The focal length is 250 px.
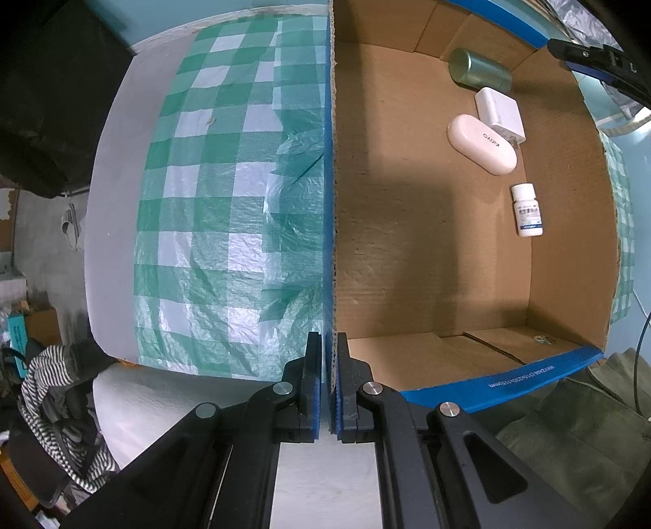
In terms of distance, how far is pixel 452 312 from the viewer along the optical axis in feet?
0.637

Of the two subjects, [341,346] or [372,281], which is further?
[372,281]

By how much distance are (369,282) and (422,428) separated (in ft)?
0.441

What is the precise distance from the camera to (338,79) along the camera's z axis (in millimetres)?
176

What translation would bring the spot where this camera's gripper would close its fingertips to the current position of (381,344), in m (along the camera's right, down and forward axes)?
(0.045, 0.018, 0.051)

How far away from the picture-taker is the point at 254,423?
6.1 centimetres

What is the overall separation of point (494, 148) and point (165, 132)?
0.303m

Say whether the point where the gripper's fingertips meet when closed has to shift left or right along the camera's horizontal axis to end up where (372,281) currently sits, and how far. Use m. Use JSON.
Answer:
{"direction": "right", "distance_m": 0.038}

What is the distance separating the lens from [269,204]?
0.184m

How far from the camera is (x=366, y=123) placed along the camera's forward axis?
18.1cm

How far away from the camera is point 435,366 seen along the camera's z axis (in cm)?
14.2

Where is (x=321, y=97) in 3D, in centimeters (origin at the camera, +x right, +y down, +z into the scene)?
(-0.2, -15.4, 17.8)

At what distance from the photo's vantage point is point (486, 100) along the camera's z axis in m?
0.158

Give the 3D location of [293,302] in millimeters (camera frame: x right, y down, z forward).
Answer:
(-23, 22, 189)

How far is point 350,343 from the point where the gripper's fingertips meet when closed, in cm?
6.0

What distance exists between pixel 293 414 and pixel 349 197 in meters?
0.158

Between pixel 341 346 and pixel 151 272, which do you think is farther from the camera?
pixel 151 272

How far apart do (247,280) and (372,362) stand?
110 millimetres

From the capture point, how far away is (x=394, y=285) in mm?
191

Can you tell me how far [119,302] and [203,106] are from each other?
206 millimetres

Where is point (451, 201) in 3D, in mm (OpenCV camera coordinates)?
(110, -63, 188)

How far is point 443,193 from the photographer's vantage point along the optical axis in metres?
0.187

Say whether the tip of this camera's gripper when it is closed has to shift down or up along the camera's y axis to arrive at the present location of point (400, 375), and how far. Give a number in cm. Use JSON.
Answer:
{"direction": "down", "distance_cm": 2.6}

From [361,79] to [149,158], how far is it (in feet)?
0.699
